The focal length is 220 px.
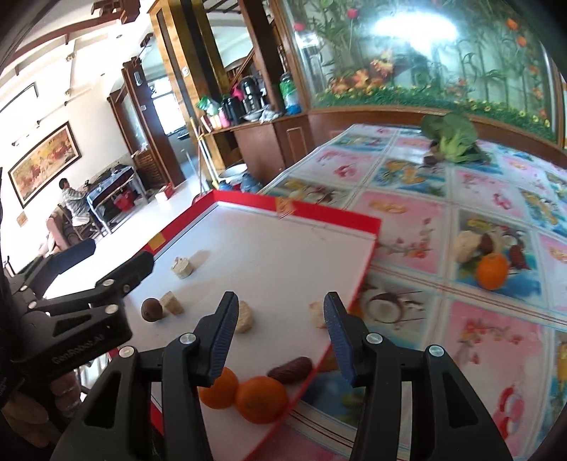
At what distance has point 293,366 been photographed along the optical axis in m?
0.122

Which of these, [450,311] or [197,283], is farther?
[197,283]

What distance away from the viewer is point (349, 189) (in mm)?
302

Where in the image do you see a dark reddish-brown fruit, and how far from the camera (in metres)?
(291,369), 0.120 metres

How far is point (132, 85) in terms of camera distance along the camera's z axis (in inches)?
79.44

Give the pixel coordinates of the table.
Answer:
[496, 337]

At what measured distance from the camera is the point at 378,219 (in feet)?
0.632

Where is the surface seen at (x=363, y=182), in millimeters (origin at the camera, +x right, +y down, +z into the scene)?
(124, -86, 307)

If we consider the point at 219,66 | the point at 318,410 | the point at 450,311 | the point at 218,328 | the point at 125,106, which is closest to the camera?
the point at 218,328

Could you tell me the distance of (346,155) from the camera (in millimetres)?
396

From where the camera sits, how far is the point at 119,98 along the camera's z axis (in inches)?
104.57

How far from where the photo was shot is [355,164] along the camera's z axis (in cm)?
36.1

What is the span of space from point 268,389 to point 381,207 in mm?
234

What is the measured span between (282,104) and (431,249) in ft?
4.663

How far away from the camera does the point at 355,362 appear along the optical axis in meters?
0.066

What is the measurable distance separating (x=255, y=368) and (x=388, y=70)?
131.8 centimetres

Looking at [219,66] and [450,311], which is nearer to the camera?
[450,311]

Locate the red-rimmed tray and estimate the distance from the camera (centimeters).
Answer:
(319, 209), 23.1 centimeters

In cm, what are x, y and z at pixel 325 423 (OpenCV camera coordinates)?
(2.8, 11.3, 9.8)

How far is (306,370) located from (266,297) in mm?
77
